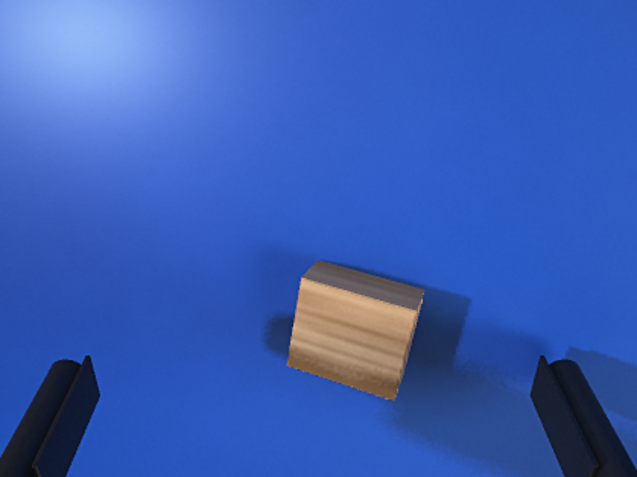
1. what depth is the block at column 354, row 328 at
Depth: 13.3 cm.
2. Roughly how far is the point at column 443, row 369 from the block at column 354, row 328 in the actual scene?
Around 2.7 cm.
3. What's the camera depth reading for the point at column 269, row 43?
About 13.2 cm from the camera.
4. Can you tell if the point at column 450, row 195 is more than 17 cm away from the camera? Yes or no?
no
